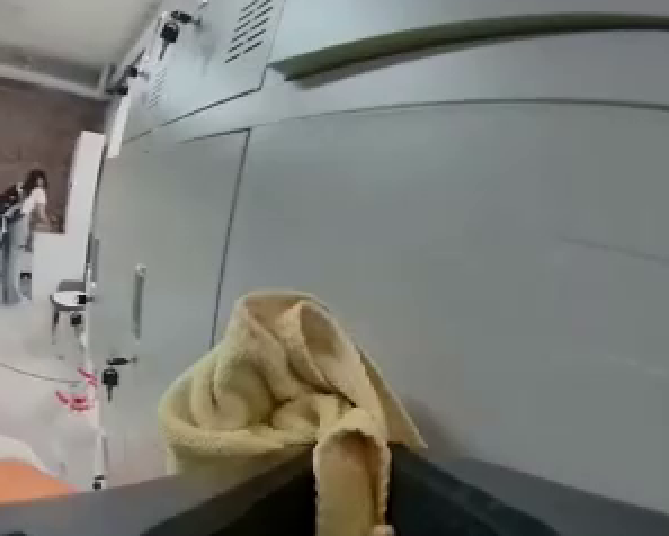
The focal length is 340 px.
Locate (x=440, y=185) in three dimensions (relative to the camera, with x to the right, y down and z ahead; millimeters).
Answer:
(41, -32, 127)

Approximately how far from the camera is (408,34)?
134mm

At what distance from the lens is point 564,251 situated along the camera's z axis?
93mm

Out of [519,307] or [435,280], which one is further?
[435,280]

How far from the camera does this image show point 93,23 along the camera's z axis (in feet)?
8.764

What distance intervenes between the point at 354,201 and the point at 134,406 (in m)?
0.455

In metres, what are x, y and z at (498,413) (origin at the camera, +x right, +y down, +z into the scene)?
(0.056, 0.050, 0.103)

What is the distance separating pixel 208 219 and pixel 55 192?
5.427 meters

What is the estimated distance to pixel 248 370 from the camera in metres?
0.111

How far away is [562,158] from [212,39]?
0.377m

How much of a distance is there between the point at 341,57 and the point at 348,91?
0.021m

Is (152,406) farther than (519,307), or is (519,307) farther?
(152,406)

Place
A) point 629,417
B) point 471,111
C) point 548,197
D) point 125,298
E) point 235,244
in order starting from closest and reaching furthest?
point 629,417, point 548,197, point 471,111, point 235,244, point 125,298

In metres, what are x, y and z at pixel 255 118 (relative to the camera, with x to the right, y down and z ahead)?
(-0.057, -0.108, 0.233)

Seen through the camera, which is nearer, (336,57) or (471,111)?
(471,111)

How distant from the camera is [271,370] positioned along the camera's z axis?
109mm

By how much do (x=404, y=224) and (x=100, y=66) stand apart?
18.016 feet

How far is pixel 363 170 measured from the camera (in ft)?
0.510

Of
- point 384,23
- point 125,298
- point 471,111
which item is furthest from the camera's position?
point 125,298

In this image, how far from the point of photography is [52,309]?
300.1 centimetres

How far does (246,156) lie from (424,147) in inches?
5.75

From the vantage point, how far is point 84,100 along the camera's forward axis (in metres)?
3.924

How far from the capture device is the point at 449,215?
0.404ft
